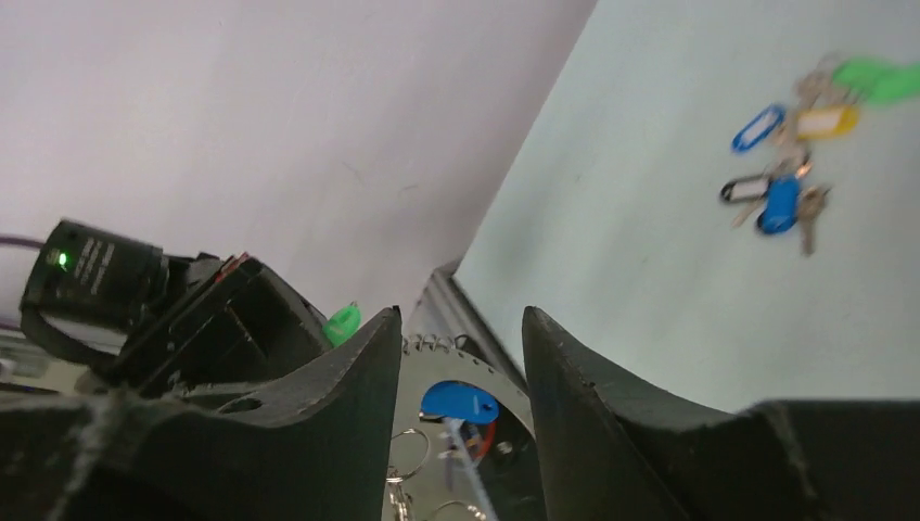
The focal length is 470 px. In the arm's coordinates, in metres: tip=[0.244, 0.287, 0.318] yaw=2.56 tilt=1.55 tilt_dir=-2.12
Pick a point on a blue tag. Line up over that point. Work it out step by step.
Blue tag: pixel (768, 119)
Where the gripper would land: (866, 457)
Error right in the image ≈ 0.052 m (measured in the arm's xy plane; from this camera angle, the point appears left of the landing spot)
Error up in the image ≈ 0.268 m
Image right, in the arm's axes = (cos(yaw), sin(yaw)) = (cos(2.56), sin(2.56)) = (-0.836, 0.549)
Image up, in the arm's axes = (-sin(yaw), cos(yaw)) = (-0.549, -0.836)
Move = error right * image right + error up * image up = 0.052 * (-0.836, 0.549) + 0.268 * (-0.549, -0.836) = (-0.191, -0.196) m
Goal = tip + move = (0.244, 0.287) + (-0.191, -0.196) = (0.053, 0.091) m
Distance to move = sqrt((-0.191)^2 + (-0.196)^2) = 0.274 m
Already lined up (within 0.02 m)? 0.274 >= 0.02, so no
